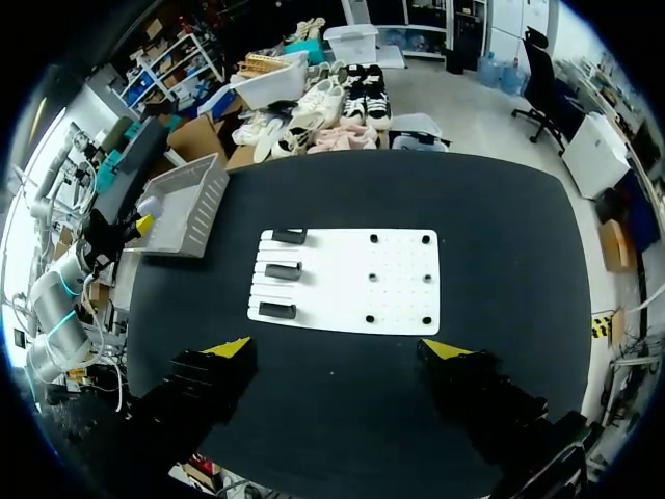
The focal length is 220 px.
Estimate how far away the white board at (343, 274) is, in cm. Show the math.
Physical size ≈ 15.8 cm
Edge pixels: (343, 229), (343, 331)
Apparent size = 331 − 229 = 102 px
Distance from the camera = focal length × physical size ÷ apparent size = 220 × 15.8 ÷ 102 = 34.1 cm
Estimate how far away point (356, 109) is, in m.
0.722
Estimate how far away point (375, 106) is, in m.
0.696
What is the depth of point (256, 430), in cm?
27.9
